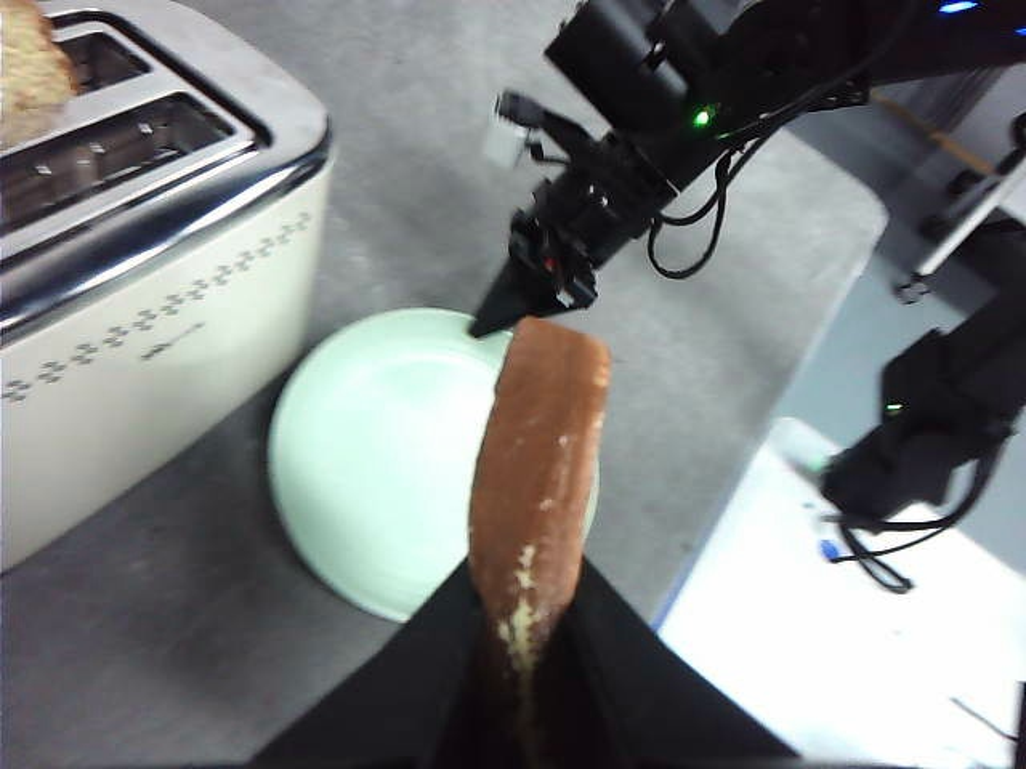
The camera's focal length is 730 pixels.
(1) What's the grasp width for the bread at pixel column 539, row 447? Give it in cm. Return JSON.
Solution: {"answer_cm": 1.5}
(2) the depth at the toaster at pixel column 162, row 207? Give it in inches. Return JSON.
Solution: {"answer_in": 11.6}
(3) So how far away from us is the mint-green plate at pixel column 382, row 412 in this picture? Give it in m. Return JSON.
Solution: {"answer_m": 0.493}
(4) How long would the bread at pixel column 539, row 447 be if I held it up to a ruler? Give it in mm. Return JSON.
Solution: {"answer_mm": 50}
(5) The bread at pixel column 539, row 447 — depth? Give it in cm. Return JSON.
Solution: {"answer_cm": 9.5}
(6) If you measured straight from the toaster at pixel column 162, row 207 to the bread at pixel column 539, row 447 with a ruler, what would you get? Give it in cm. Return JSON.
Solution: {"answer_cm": 26.1}
